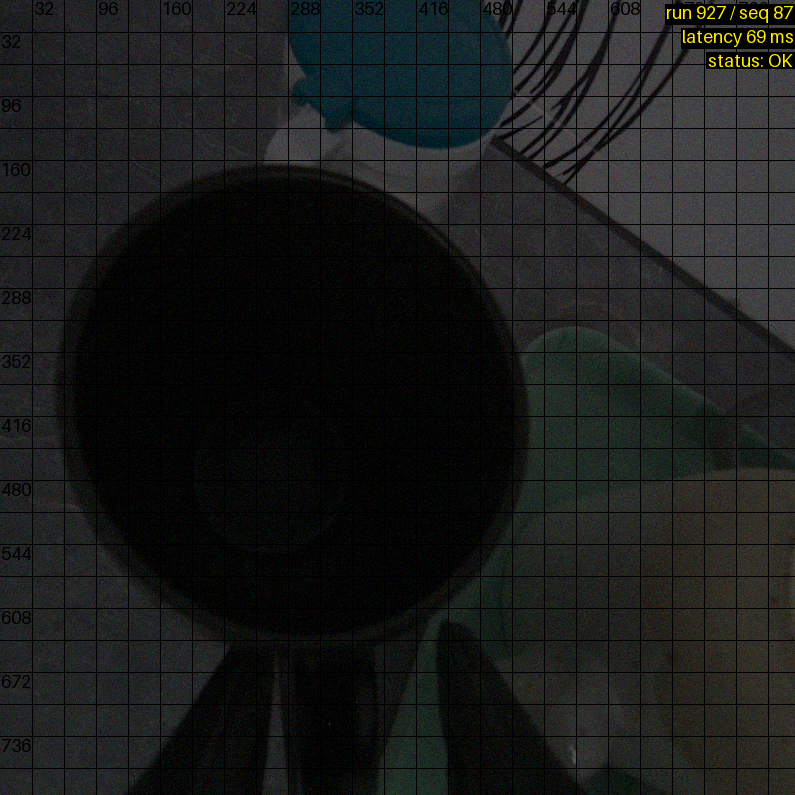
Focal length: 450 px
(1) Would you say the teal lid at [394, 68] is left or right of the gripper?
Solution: Right!
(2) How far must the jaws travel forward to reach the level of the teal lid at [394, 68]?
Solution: About 11.7 centimetres.
